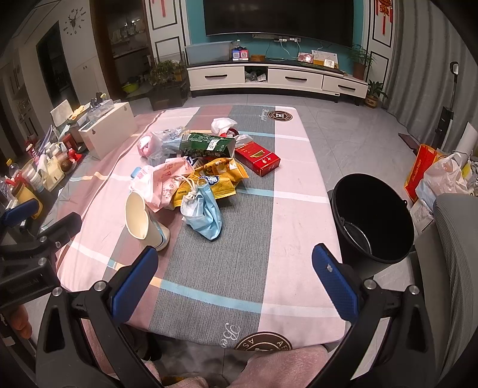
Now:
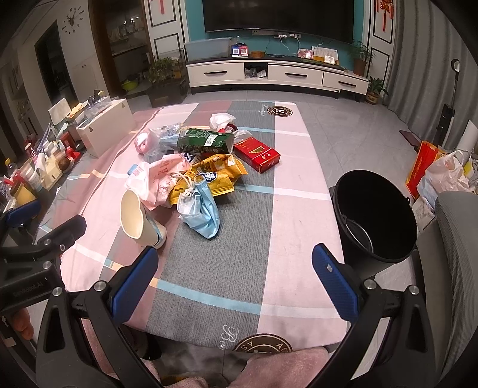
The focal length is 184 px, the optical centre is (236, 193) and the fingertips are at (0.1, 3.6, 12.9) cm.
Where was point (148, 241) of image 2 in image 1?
[151, 242]
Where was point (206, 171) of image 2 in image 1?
[209, 174]
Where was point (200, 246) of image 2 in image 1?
[202, 247]
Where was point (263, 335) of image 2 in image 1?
[264, 333]
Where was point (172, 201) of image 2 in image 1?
[175, 203]
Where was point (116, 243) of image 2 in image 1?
[120, 244]
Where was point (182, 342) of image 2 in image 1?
[184, 341]
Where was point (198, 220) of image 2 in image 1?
[201, 222]
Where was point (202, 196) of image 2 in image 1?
[204, 199]
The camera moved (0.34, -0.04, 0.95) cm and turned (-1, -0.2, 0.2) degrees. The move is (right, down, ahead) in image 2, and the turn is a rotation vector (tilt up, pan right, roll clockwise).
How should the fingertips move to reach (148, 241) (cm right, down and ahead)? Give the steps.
In image 1: (151, 242)
Lens distortion: too large to triangulate
Depth by eye ~ 22.0 cm
Right of the camera ~ -11.8 cm
Down from the camera ~ 6.5 cm
From the fingertips = (right, down, depth) - fingertips = (-11.8, 6.5, 22.0) - (0.1, 3.6, 12.9) = (-11.9, 2.9, 9.1) cm
Between the fingers? no
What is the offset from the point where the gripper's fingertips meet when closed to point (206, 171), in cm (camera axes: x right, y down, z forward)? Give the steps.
In image 1: (209, 174)
Lens distortion: small
Corrected for the turn = (209, 174) rotated by (1, 0.2, -0.2) degrees = (210, 171)
Parallax in x = 210 - 206 = 4 px, too small to triangulate
Depth by eye ~ 31.6 cm
Right of the camera ~ -5.3 cm
Down from the camera ~ -3.9 cm
From the fingertips = (right, down, depth) - fingertips = (-5.3, -3.9, 31.6) - (0.1, 3.6, 12.9) = (-5.4, -7.5, 18.7) cm
Between the fingers? no
